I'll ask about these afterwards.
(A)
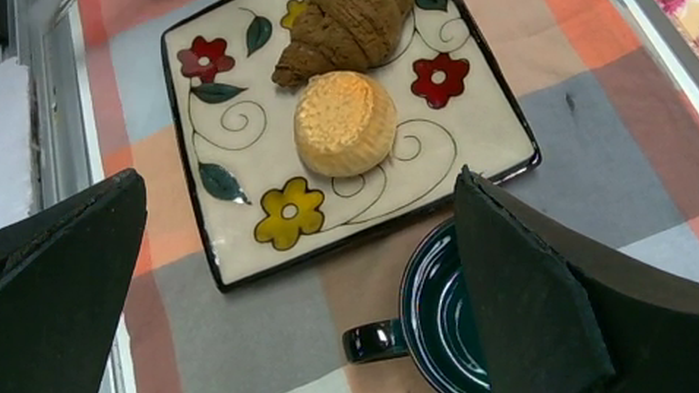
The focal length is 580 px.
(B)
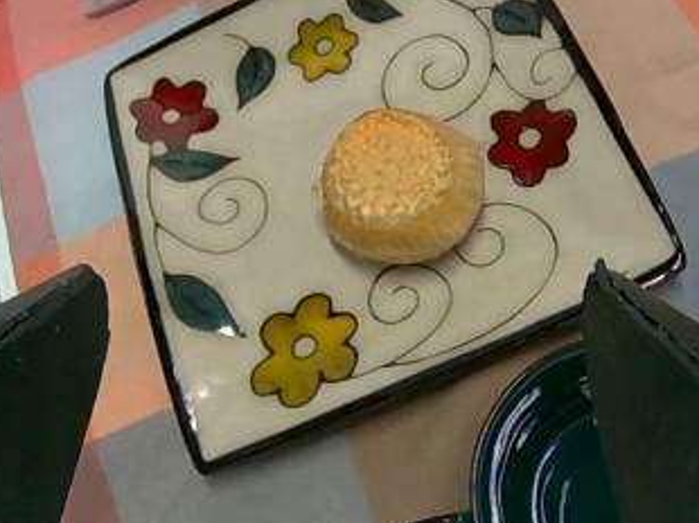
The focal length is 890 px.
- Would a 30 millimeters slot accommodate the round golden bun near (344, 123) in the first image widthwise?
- No
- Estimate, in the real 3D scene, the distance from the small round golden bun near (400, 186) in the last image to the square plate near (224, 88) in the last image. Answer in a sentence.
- The real-world distance between the small round golden bun near (400, 186) in the last image and the square plate near (224, 88) in the last image is approximately 130 millimeters.
